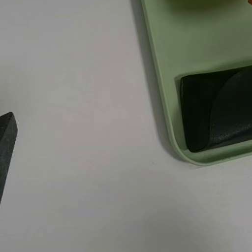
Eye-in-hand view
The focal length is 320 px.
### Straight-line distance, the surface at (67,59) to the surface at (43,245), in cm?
About 16.6 cm apart.

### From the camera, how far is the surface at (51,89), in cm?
It's 28.0 cm away.

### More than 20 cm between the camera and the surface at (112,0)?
Yes.

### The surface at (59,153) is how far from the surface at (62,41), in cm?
About 10.2 cm apart.

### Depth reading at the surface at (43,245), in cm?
The depth is 27.0 cm.

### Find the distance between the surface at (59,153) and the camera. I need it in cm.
27.9 cm, roughly.

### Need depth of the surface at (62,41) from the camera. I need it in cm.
That's 28.6 cm.

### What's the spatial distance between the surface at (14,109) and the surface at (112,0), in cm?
I get 13.7 cm.

